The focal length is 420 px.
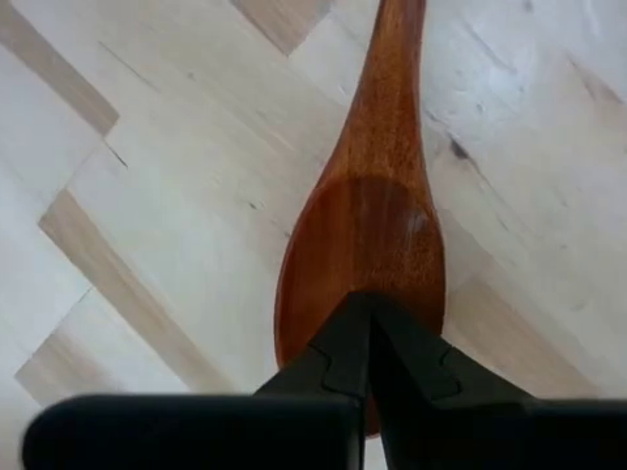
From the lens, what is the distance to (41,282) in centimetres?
11.2

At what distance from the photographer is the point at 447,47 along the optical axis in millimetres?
89

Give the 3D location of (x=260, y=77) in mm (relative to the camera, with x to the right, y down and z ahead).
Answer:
(-12, -35, 96)

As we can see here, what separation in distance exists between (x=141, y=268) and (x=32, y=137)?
0.140 feet

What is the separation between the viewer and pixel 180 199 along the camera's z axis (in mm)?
103

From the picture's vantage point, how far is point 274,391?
0.060 m

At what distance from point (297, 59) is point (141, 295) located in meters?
0.068

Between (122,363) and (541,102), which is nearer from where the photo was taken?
(541,102)

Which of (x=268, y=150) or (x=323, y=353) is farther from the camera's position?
(x=268, y=150)

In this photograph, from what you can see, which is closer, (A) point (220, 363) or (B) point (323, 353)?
(B) point (323, 353)

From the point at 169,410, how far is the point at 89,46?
0.099 m

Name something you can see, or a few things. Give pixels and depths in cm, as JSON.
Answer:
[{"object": "reddish-brown wooden spoon", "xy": [365, 235], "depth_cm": 9.3}]

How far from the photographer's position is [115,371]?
4.37 inches

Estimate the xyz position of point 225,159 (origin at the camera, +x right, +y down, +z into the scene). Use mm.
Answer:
(-20, -17, 100)

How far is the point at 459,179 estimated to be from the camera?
0.299 feet

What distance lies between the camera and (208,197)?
10.1cm

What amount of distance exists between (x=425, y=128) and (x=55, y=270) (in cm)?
9.8

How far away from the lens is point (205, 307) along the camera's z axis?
0.105m
